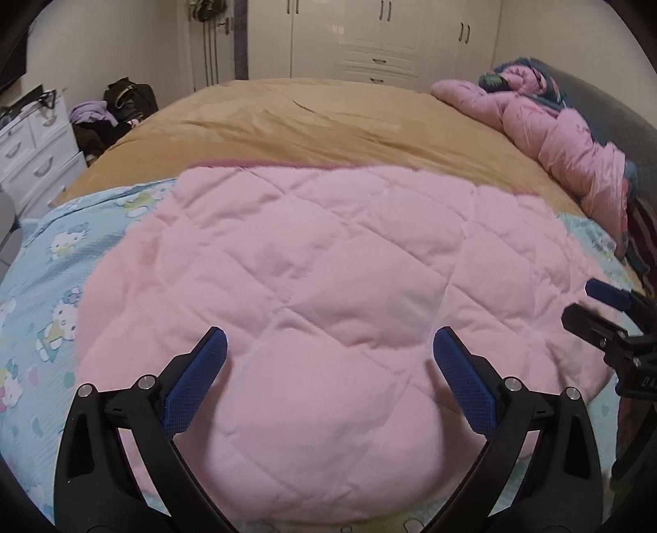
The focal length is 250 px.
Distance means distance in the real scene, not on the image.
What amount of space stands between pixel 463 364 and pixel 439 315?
0.053m

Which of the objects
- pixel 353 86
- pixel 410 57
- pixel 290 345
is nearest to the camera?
pixel 290 345

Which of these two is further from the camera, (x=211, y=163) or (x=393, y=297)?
(x=211, y=163)

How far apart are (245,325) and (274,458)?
0.068 meters

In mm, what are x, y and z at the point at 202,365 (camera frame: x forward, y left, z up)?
(82, 48, -40)

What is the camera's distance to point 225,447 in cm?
7.8

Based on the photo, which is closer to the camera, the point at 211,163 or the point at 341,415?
the point at 341,415

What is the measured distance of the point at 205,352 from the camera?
0.285 feet

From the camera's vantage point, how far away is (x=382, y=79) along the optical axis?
6.215 ft

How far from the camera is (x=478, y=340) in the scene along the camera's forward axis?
11.9cm

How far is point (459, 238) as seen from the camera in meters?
0.166

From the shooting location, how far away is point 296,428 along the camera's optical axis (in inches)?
3.45

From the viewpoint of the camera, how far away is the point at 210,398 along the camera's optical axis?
9.3 centimetres

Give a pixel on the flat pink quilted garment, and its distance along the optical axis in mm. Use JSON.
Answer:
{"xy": [329, 279], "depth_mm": 143}

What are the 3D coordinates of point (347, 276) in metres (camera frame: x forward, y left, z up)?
(0.144, -0.011, -0.009)

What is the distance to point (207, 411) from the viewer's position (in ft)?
0.290

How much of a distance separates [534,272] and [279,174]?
9.37 inches

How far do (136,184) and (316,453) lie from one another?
476mm
